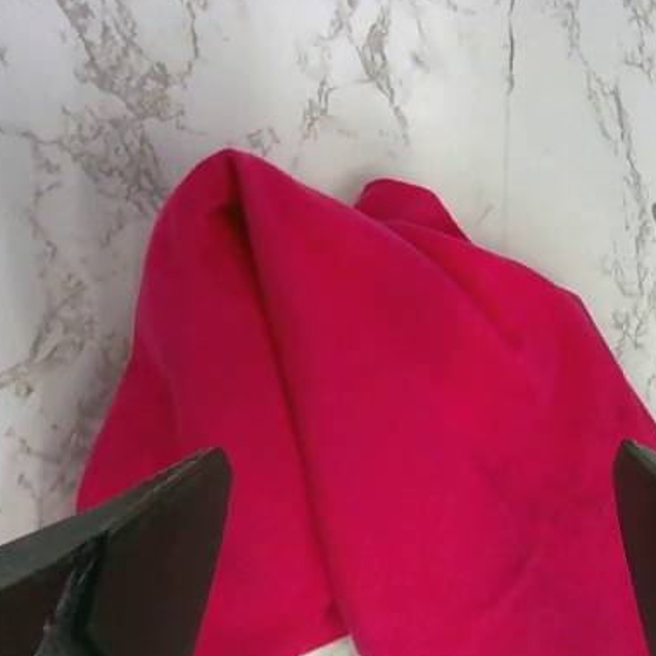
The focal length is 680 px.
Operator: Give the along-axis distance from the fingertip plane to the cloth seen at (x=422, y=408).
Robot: 78 mm
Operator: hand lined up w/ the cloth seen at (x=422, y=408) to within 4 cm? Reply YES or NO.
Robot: NO
